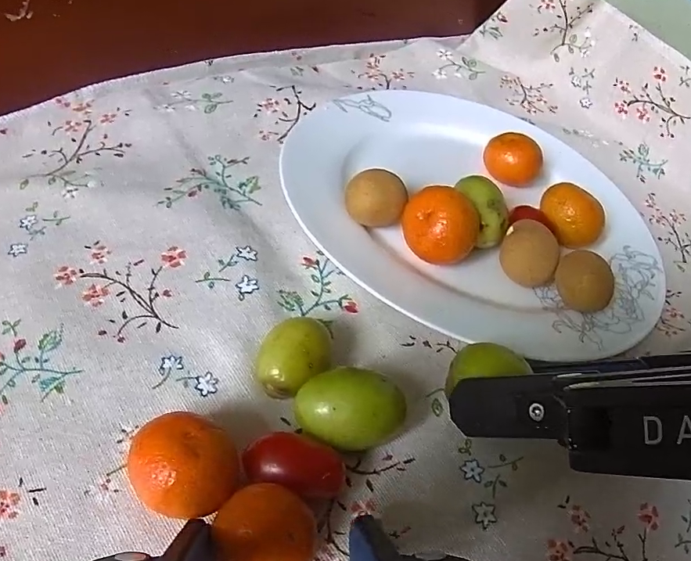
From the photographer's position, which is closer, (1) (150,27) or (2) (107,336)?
(2) (107,336)

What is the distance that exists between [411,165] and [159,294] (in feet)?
0.505

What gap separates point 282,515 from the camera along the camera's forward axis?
0.144 m

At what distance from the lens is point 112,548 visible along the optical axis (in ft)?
0.485

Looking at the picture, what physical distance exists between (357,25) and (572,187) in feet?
0.658

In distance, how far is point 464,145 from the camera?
0.338 m

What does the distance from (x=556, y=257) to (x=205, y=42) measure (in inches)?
9.44

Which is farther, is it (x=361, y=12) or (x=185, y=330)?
(x=361, y=12)

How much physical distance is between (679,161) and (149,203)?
14.02 inches

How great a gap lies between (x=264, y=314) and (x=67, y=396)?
80 millimetres

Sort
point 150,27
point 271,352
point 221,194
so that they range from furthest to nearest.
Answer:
point 150,27, point 221,194, point 271,352

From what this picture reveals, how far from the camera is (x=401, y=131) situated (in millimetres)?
327

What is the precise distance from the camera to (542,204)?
0.282 m

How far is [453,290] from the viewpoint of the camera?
24.3cm

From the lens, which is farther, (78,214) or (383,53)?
(383,53)

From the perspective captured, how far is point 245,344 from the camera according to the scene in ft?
0.685

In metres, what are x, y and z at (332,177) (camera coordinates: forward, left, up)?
(0.278, 0.006, 0.050)

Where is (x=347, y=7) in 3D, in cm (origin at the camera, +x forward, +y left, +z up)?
(37.4, -0.5, 19.0)

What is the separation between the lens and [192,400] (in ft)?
0.625

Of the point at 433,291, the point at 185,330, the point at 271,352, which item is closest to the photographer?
the point at 271,352

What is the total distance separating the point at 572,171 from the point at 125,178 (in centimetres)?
25.2

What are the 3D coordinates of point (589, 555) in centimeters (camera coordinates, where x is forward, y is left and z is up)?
(17.2, -8.7, -9.0)

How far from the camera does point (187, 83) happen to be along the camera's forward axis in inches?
12.79
